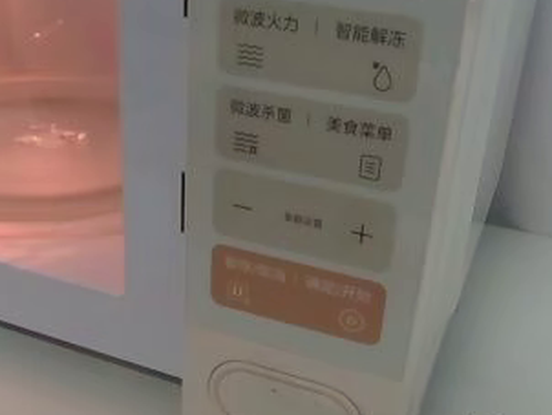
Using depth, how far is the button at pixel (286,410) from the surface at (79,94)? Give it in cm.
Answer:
36.7 cm
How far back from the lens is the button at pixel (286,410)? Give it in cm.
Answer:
25.1 cm
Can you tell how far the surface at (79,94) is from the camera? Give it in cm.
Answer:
54.6 cm
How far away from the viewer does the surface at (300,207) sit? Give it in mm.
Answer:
219 mm
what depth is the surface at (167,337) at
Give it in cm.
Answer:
26.2 cm
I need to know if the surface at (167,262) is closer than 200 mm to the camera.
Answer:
No
